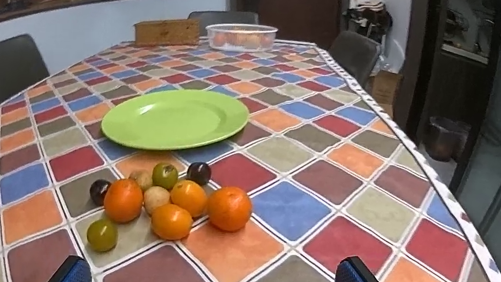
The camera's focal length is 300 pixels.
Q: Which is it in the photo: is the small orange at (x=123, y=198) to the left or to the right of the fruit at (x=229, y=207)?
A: Left
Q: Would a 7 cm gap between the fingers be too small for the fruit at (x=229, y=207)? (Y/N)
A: N
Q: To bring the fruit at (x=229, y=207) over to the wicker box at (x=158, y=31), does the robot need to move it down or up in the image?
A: Up
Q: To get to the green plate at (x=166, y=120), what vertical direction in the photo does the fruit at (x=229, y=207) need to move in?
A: Up
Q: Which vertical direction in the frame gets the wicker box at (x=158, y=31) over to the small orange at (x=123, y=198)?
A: Down
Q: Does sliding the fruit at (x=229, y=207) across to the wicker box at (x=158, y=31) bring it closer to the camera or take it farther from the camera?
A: Farther
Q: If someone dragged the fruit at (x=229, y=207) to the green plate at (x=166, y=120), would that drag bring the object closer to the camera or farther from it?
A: Farther
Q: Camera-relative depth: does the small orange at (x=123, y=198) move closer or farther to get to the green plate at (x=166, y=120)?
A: Farther
